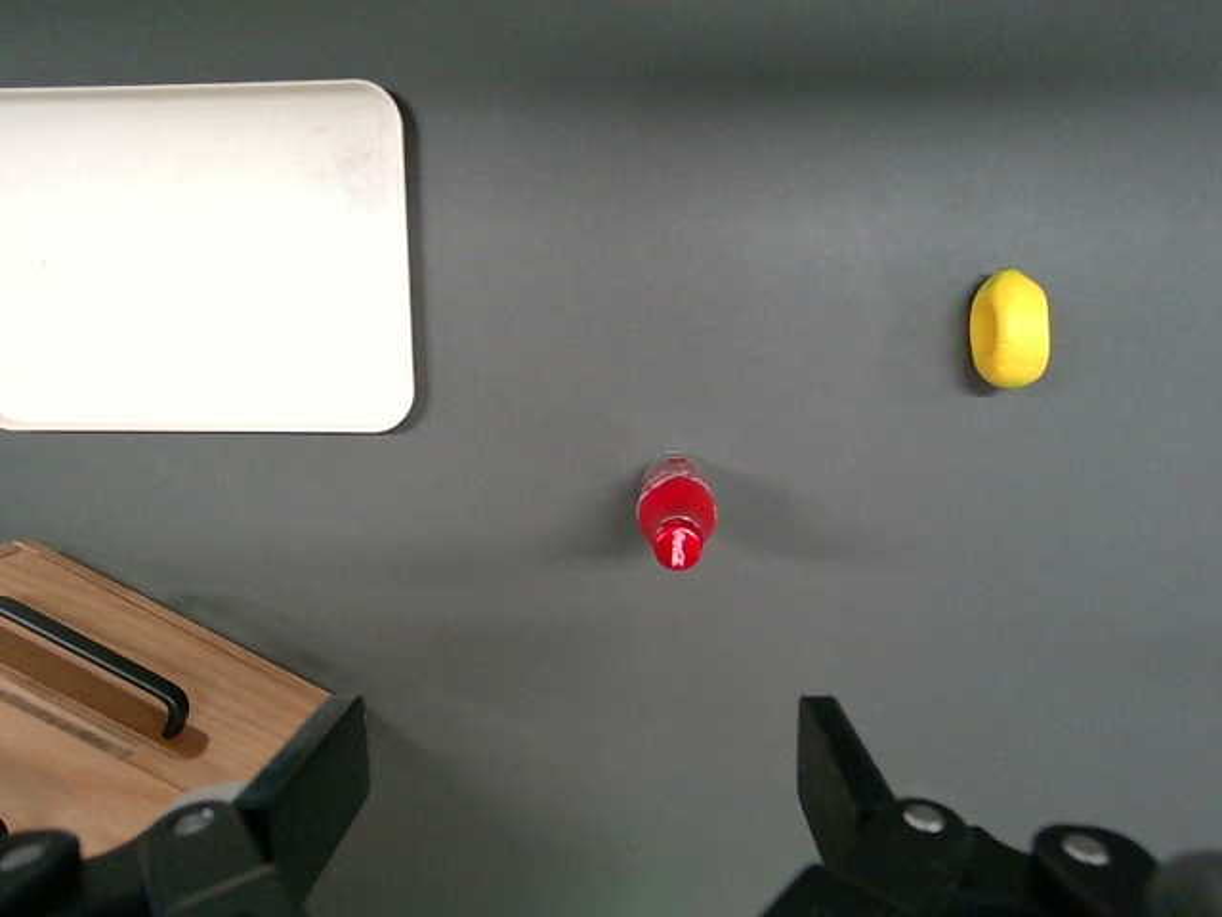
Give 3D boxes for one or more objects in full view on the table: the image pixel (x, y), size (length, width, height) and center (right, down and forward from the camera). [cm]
- red bottle: [676, 505]; [4.8, 4.1, 18.9]; [4.3, 2.5, 50.0] cm
- yellow lemon: [1009, 312]; [8.1, 4.4, 5.3]; [28.6, -9.6, 53.1] cm

